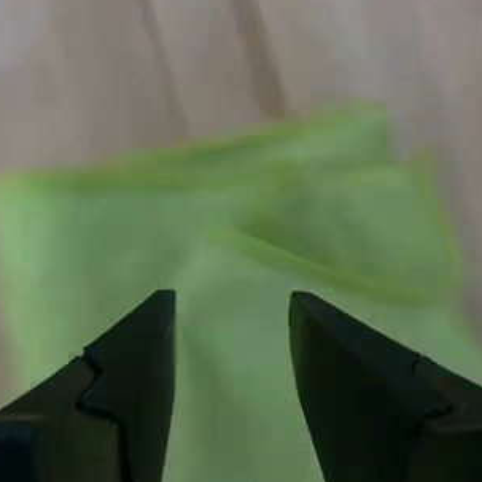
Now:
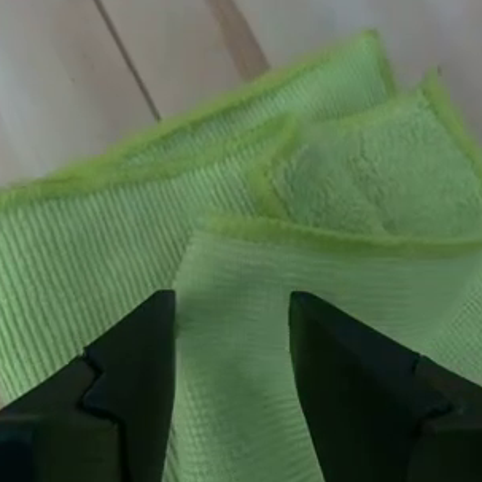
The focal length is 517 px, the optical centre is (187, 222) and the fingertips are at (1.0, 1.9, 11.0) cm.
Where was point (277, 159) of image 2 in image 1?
[278, 194]
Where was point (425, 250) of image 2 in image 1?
[382, 290]
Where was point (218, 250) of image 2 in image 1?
[219, 260]
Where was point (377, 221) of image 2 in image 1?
[349, 260]
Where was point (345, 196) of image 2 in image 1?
[328, 235]
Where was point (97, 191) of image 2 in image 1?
[127, 191]
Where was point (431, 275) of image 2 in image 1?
[383, 313]
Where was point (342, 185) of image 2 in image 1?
[327, 225]
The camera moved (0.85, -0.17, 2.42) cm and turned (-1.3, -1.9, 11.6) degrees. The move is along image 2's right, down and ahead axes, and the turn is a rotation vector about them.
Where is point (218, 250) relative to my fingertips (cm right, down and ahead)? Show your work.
Match in image 1: (219, 260)
Lens distortion: small
Corrected for the turn = (219, 260) rotated by (1.3, 1.9, -11.6) degrees = (242, 239)
Shift in x = 242 − 218 = 24 px
Pixels from centre = 242 − 187 = 55 px
Depth = (focal length × move right − pixels from centre × move ahead) ÷ shift = (517 × 0.85 − 55 × 2.42) ÷ 24 = (439.45 − 133.1) ÷ 24 = 306.35 ÷ 24 = 12.8 cm
Right of the camera = (x − centre x) × depth ÷ focal length = (218 − 187) × 12.8 ÷ 517 = 0.8 cm
Down from the camera = (y − centre y) × depth ÷ focal length = (250 − 222) × 12.8 ÷ 517 = 0.7 cm
From the fingertips = (right, down, depth) − fingertips = (0.8, 0.7, 12.8) − (1.0, 1.9, 11.0) = (-0.2, -1.2, 1.8) cm
If I closed now, would that point be between the fingertips? no
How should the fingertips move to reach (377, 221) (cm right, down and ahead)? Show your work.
Match in image 1: (349, 260)
Lens distortion: small
Corrected for the turn = (349, 260) rotated by (1.3, 1.9, -11.6) degrees = (371, 213)
Shift in y = 213 − 221 = -8 px, too small to triangulate
Estimated depth ≈ 14.5 cm
Right of the camera = (x − centre x) × depth ÷ focal length = (377 − 187) × 14.5 ÷ 517 = 5.3 cm
Down from the camera = (y − centre y) × depth ÷ focal length = (221 − 222) × 14.5 ÷ 517 = 0.0 cm
From the fingertips = (right, down, depth) − fingertips = (5.3, 0.0, 14.5) − (1.0, 1.9, 11.0) = (4.3, -1.9, 3.5) cm
If I closed now, would that point be between the fingertips? no
